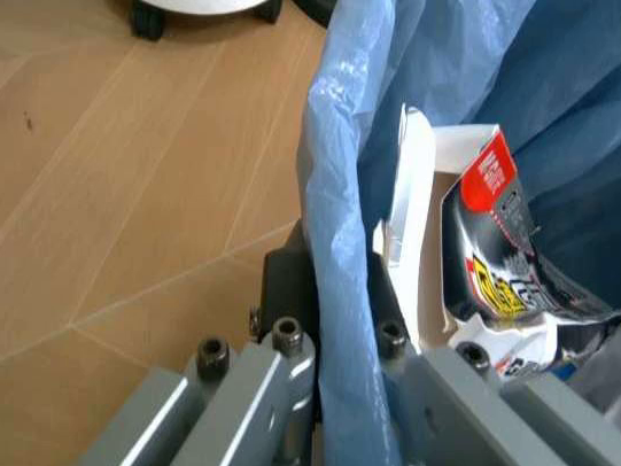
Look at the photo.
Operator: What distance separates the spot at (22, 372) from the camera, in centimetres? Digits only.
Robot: 40.5
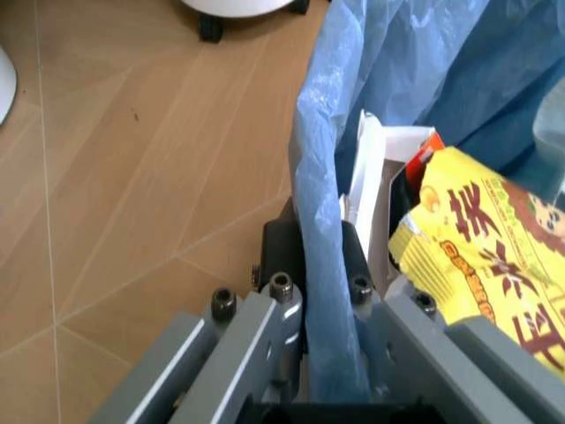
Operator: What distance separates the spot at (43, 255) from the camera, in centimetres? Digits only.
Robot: 50.4
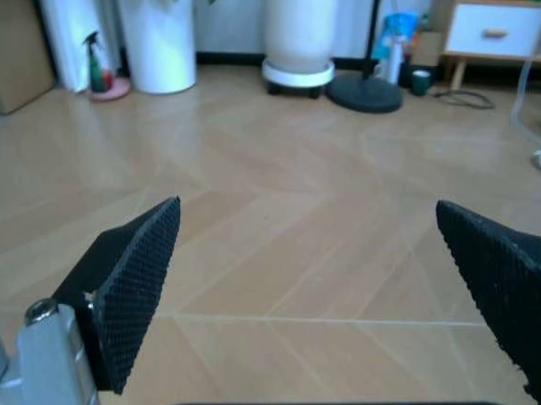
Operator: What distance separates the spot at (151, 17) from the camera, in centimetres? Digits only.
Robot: 144.8
